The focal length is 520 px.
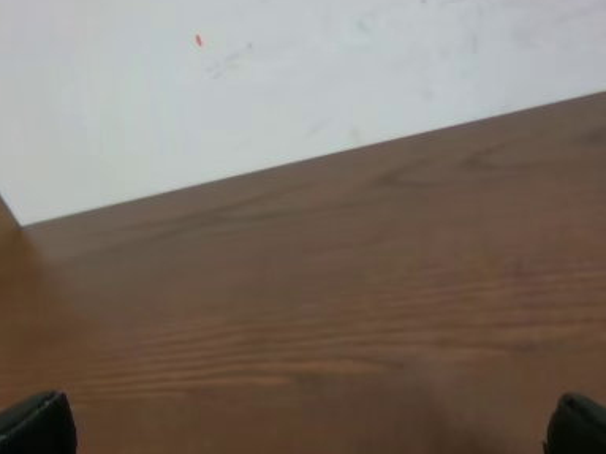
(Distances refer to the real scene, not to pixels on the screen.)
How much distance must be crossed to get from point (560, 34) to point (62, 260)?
0.603 m

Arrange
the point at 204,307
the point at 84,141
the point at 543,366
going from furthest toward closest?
the point at 84,141, the point at 204,307, the point at 543,366

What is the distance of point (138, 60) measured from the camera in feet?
1.954

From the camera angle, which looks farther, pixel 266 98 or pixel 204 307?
pixel 266 98

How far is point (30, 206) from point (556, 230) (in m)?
0.662

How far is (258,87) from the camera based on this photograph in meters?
0.597

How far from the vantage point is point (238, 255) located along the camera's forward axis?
19.34 inches

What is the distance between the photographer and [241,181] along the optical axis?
0.639 metres

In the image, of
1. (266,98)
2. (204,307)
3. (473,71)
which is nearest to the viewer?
(204,307)

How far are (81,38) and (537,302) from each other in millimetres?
547

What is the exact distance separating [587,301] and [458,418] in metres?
0.118

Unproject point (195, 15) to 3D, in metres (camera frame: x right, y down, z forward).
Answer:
(-0.117, -0.230, 0.562)

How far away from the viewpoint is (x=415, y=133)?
0.606 m

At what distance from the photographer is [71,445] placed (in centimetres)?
9.7

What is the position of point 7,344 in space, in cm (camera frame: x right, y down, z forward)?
(-27.9, 11.0, 48.0)

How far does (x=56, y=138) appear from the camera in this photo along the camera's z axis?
658mm

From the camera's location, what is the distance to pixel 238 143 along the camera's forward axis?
2.086 ft

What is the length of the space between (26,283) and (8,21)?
29.9 cm

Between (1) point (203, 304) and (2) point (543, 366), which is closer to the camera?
(2) point (543, 366)

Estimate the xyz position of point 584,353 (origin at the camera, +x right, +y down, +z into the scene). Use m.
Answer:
(0.159, 0.072, 0.287)

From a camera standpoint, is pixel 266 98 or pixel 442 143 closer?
pixel 442 143

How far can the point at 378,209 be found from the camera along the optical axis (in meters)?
0.487

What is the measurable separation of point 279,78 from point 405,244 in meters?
0.269
